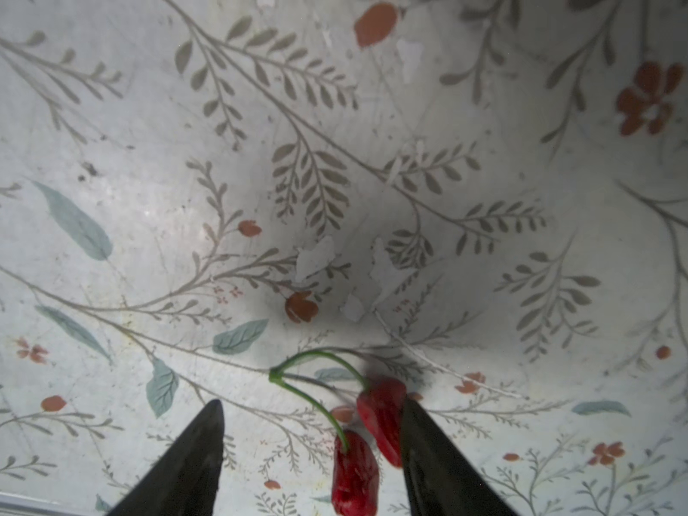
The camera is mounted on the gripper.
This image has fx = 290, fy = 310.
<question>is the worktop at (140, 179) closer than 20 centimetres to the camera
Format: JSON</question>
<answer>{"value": true}</answer>
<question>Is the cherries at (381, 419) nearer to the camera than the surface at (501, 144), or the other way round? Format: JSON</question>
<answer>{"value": "surface at (501, 144)"}</answer>
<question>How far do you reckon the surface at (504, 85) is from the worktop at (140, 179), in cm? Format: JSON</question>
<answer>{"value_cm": 10.3}</answer>
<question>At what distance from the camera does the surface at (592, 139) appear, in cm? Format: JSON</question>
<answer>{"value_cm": 9.1}</answer>
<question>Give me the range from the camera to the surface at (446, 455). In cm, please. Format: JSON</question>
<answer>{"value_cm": 7.2}</answer>
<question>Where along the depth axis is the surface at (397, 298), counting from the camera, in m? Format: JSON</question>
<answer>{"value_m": 0.106}</answer>
